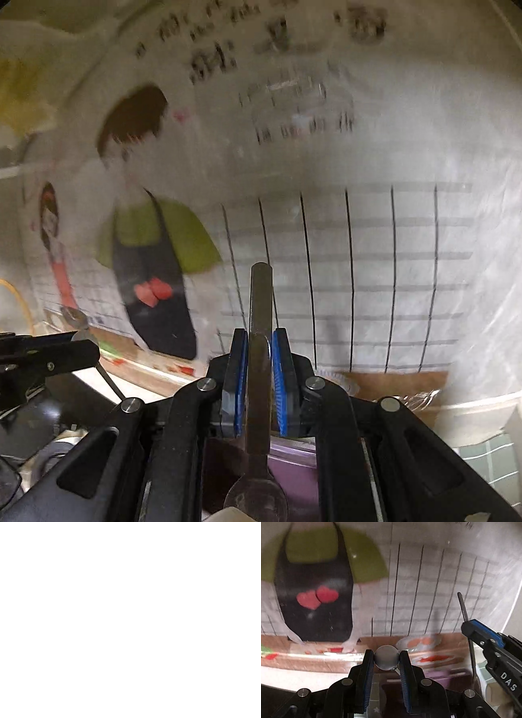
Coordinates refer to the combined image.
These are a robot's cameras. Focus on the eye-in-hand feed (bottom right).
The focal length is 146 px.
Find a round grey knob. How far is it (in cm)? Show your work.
Location: (387, 660)
Opposite edges: (385, 670), (387, 644)
Apparent size = sqrt((387 - 385)^2 + (670 - 644)^2) = 26 px
Actual size ≈ 2.2 cm
Distance = focal length * actual size / apparent size = 146 * 2.2 / 26 = 12.4 cm
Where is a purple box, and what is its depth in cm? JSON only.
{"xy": [398, 702], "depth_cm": 21.6}
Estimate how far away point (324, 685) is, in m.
0.31
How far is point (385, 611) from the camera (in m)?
0.28
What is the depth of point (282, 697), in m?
0.25
